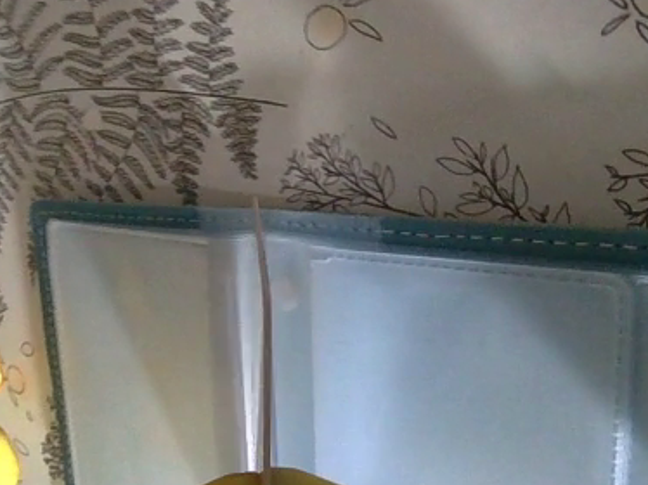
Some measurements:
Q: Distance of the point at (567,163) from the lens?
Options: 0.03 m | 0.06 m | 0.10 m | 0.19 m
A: 0.10 m
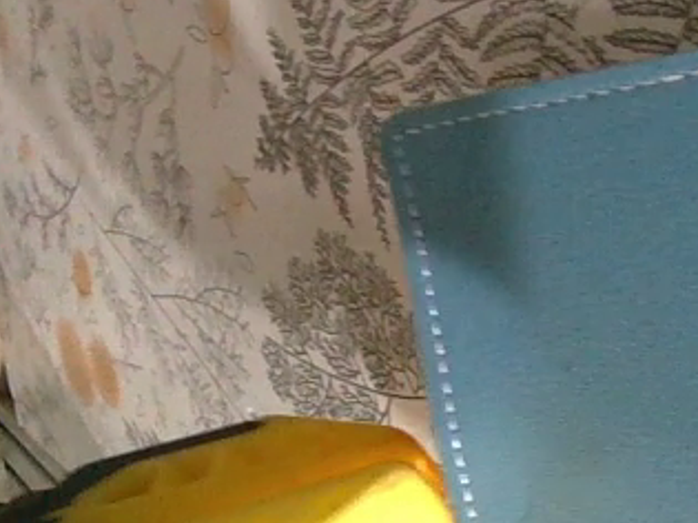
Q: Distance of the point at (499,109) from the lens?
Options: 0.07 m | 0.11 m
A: 0.11 m
